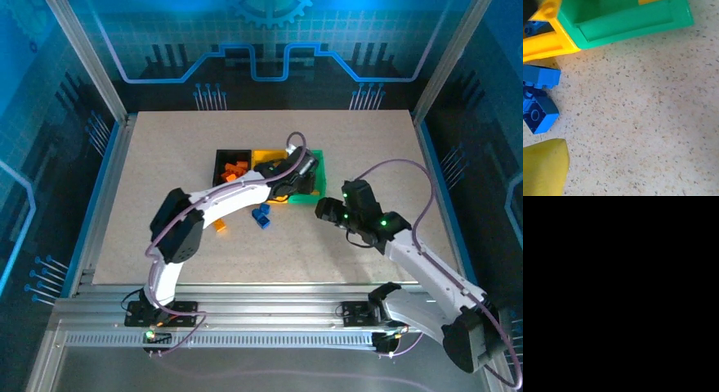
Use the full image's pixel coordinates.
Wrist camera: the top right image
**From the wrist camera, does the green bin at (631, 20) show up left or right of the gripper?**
Hmm, left.

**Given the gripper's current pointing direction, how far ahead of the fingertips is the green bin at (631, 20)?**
Looks like 13.5 cm.

